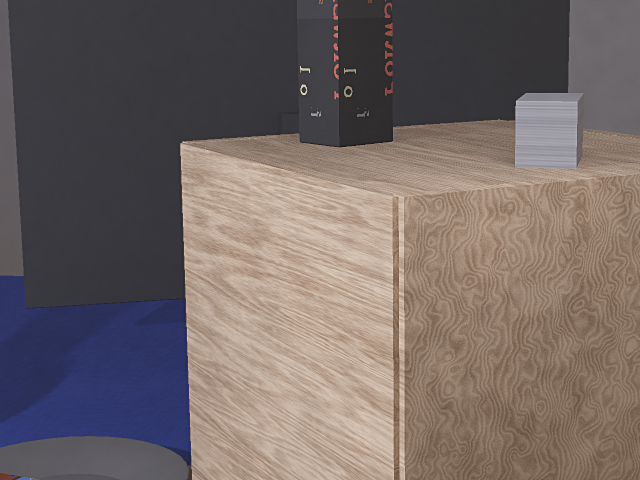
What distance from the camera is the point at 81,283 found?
4.381ft

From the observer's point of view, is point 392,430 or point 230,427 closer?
point 392,430

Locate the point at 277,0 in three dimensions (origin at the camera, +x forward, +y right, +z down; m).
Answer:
(1.326, -0.043, -0.243)

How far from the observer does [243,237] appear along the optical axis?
2.648 ft

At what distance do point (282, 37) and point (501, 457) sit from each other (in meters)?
0.733

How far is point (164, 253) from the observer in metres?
1.348

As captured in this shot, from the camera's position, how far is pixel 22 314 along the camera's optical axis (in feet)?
5.507

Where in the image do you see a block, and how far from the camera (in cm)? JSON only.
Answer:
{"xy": [549, 130], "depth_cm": 73.0}

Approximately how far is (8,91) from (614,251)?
420.9 cm

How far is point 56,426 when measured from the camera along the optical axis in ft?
4.061

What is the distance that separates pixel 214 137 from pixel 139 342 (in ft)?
1.039

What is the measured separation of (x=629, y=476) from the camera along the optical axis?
2.407ft

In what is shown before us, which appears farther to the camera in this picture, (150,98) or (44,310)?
(44,310)

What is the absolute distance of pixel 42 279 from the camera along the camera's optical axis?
4.351ft

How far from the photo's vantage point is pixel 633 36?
3561 millimetres

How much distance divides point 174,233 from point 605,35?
251.0cm

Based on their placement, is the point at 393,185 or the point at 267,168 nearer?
the point at 393,185

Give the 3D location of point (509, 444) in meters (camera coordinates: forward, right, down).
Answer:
(0.691, 0.100, 0.108)
